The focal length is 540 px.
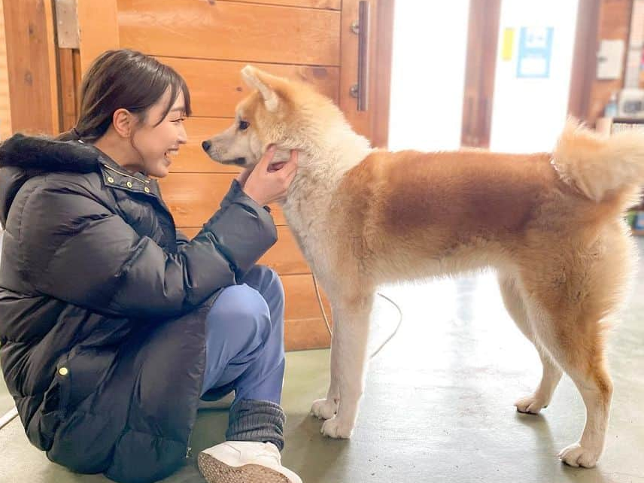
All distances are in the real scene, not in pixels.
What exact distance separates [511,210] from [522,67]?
455 cm

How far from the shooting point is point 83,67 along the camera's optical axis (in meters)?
1.91

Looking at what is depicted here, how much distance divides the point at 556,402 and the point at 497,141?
4086mm

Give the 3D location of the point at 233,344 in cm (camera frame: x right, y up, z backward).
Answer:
(-22, -26, -134)

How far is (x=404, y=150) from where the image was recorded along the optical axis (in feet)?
5.77

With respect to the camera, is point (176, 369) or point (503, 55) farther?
point (503, 55)

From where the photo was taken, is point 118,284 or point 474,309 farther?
point 474,309

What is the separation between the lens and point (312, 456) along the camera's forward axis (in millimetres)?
1491

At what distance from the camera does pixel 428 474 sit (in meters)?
1.41

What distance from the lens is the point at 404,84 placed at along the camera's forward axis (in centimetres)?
549

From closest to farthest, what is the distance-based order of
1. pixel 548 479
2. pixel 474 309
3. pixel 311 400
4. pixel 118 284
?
pixel 118 284
pixel 548 479
pixel 311 400
pixel 474 309

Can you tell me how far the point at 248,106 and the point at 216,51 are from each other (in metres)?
0.52

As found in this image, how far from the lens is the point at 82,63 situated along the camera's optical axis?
6.26ft

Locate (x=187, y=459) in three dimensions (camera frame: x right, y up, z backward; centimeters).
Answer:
(-37, -60, -146)

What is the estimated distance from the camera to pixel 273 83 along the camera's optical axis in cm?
158

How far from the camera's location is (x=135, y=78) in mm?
1310

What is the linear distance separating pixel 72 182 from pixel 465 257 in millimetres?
1042

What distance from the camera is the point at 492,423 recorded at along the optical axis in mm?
1696

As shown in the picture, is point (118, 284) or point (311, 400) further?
point (311, 400)

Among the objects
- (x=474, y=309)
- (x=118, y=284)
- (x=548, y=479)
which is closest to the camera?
(x=118, y=284)

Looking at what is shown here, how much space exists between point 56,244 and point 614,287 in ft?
4.44

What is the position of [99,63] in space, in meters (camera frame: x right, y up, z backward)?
(-0.54, 0.43, -1.34)

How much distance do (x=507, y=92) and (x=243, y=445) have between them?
503cm
